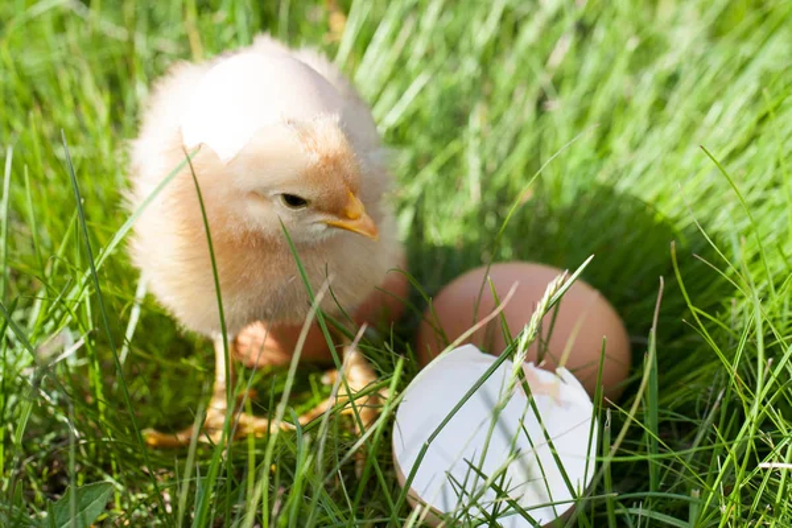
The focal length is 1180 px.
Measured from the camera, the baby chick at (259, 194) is 0.276 m away.
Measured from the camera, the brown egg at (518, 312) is 0.315 m away.
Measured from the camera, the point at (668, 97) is 0.418 m away.
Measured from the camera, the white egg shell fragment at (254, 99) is 0.280 m away.
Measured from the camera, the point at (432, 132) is 0.417 m away.
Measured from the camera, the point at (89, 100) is 0.397 m away.
